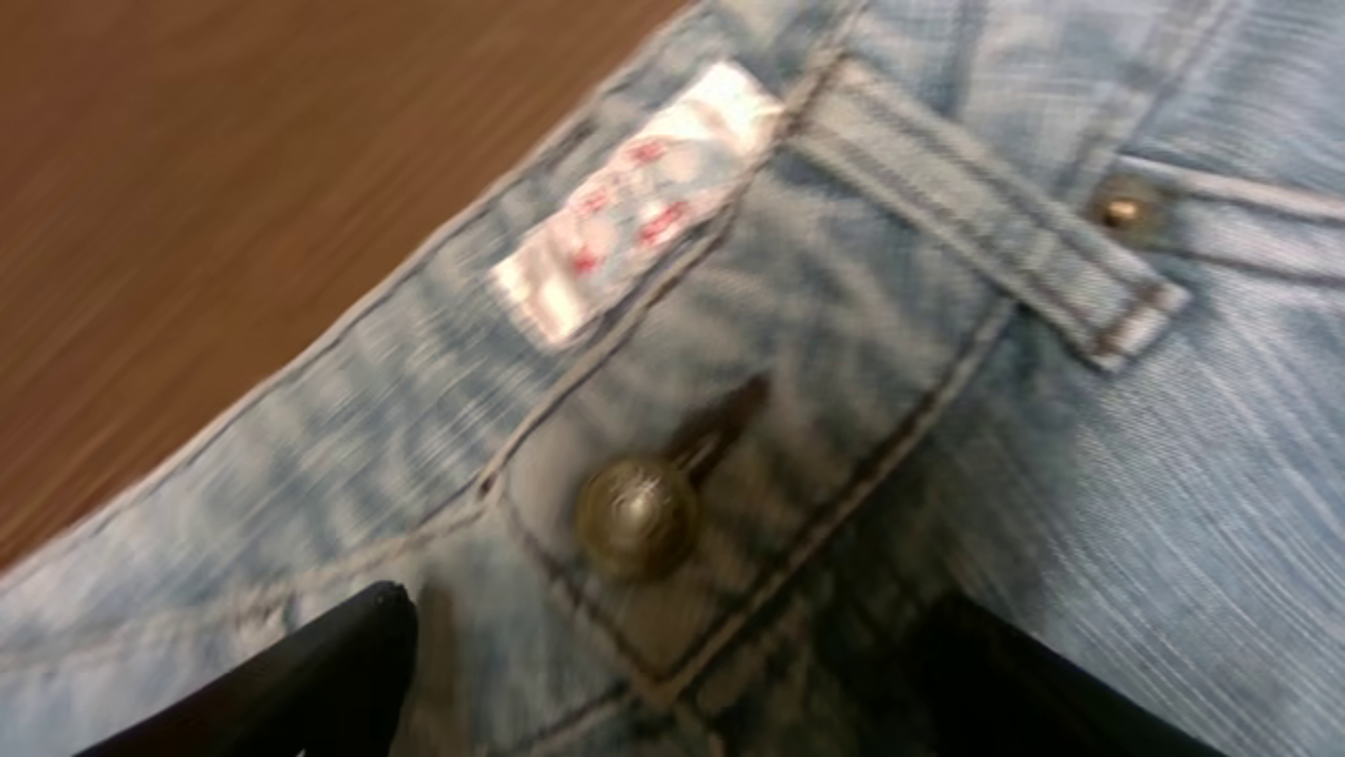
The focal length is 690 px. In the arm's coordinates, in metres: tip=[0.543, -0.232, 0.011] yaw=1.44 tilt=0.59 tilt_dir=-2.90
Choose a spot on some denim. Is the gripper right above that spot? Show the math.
Denim: at (1043, 440)
Going straight down, the gripper lands at: (691, 598)
Error right in the image ≈ 0.052 m
Error up in the image ≈ 0.026 m
Image right, in the arm's axes = (cos(yaw), sin(yaw)) = (cos(1.44), sin(1.44)) = (0.130, 0.991)
Image up, in the arm's axes = (-sin(yaw), cos(yaw)) = (-0.991, 0.130)
Move = error right × image right + error up × image up = 0.052 × (0.130, 0.991) + 0.026 × (-0.991, 0.130) = (-0.019, 0.055) m
Goal = tip + move = (0.543, -0.232) + (-0.019, 0.055) = (0.524, -0.177) m
Distance to move = √((-0.019)² + 0.055²) = 0.058 m
Lined up (within 0.02 m)? 0.058 ≥ 0.02, so no
